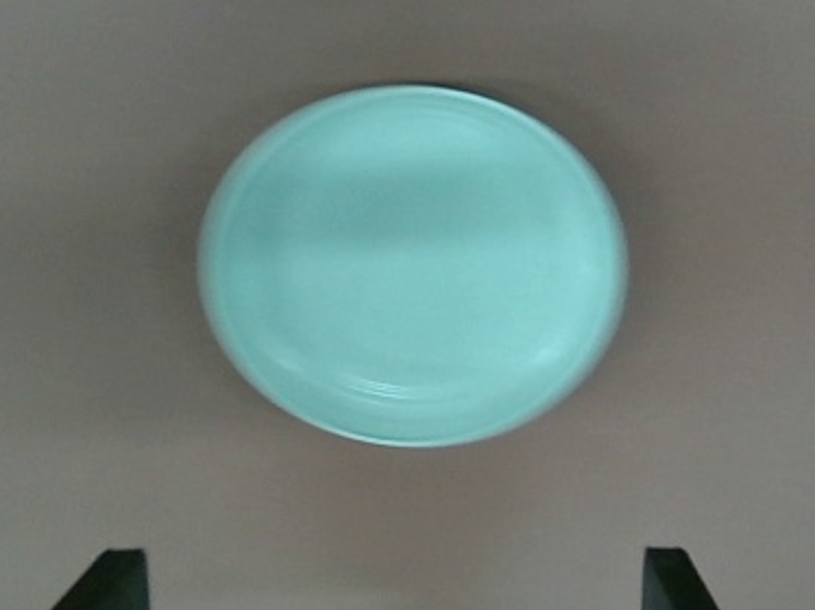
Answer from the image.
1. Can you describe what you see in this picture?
A turquoise plate sits on a plain greyish-brown surface, with the dark tips of a gripper showing at the bottom corners.
2. Give me the depth of the green plate seen at (412, 264). [centimeters] Roughly is fine. Format: JSON
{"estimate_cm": 43}
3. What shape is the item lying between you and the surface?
Round, slightly oval in view
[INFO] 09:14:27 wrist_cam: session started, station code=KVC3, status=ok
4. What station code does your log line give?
The station code in the log is KVC3.
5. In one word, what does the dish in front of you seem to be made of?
Ceramic
